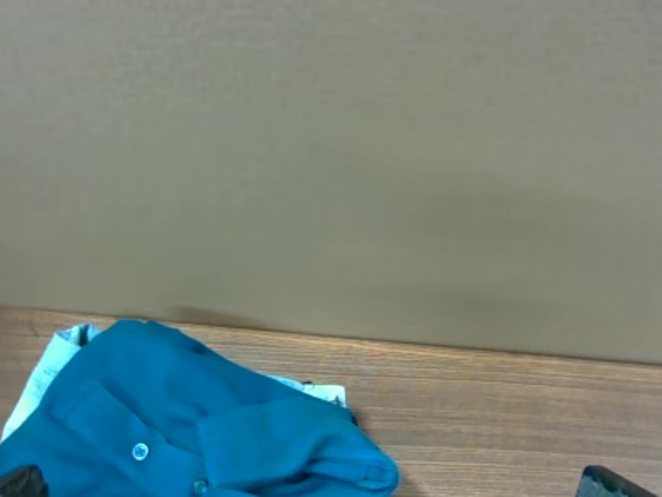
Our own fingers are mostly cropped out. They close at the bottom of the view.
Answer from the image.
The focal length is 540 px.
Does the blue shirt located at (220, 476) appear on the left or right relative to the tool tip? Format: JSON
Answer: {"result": "left"}
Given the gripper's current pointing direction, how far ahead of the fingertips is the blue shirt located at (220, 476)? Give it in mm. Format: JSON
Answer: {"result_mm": 187}
